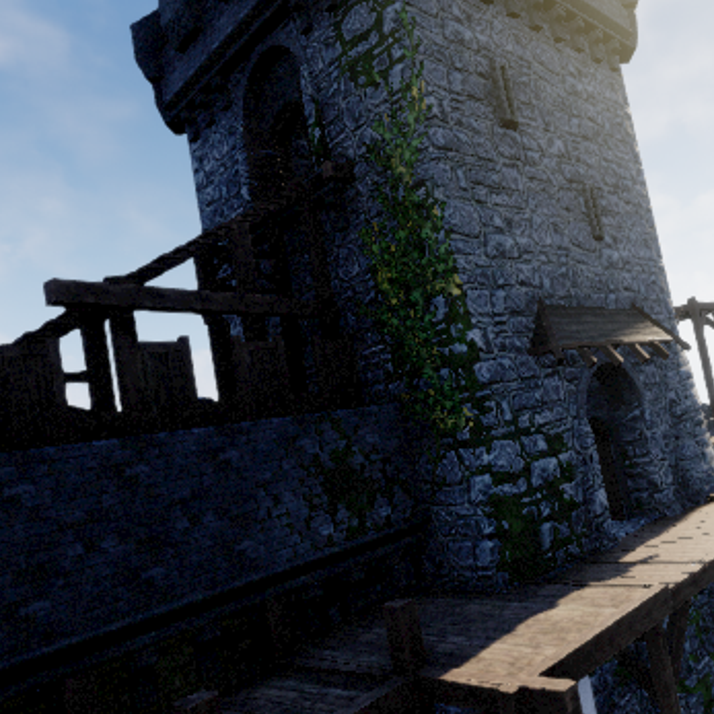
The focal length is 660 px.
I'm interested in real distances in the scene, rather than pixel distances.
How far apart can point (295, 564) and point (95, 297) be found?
550 centimetres

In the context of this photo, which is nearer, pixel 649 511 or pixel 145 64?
pixel 649 511

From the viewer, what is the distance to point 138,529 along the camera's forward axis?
10.2 meters

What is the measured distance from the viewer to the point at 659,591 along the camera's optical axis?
9.81 m

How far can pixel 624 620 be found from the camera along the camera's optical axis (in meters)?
9.10

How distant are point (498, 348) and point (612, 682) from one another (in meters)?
7.03

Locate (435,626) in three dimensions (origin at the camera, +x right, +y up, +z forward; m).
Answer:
(1.37, -4.52, 10.91)

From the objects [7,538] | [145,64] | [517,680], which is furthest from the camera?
[145,64]

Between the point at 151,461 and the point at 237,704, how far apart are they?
12.1 feet

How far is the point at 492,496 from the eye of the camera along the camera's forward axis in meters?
12.5

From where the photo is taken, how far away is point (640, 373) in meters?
16.7

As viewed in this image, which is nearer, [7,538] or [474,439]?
[7,538]

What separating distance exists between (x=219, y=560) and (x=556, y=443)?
726 cm

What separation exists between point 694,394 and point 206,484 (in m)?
14.2

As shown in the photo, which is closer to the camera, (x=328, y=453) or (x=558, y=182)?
(x=328, y=453)

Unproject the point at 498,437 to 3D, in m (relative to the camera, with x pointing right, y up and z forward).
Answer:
(2.88, -1.60, 12.78)

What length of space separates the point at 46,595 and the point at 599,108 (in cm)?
1759

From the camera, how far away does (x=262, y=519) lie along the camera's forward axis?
11.5 m

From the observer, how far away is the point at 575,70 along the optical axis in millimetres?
17833

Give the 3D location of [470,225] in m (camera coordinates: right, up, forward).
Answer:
(2.44, 2.75, 13.60)

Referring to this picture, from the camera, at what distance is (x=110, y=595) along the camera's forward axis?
31.8 feet

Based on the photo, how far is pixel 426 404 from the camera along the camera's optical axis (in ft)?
45.0

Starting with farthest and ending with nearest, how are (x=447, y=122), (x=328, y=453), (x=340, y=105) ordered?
(x=340, y=105), (x=447, y=122), (x=328, y=453)
